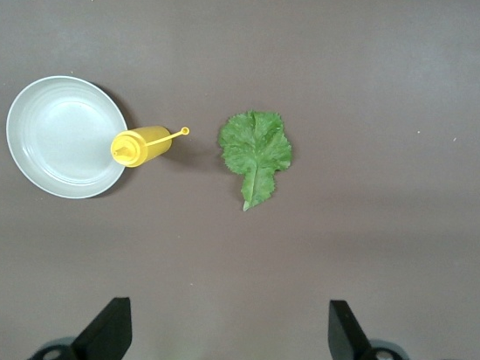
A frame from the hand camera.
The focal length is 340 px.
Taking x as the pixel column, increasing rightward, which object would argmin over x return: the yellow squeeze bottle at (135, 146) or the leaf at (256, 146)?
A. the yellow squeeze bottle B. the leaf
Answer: A. the yellow squeeze bottle
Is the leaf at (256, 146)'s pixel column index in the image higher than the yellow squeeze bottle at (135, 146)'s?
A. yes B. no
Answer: A. yes
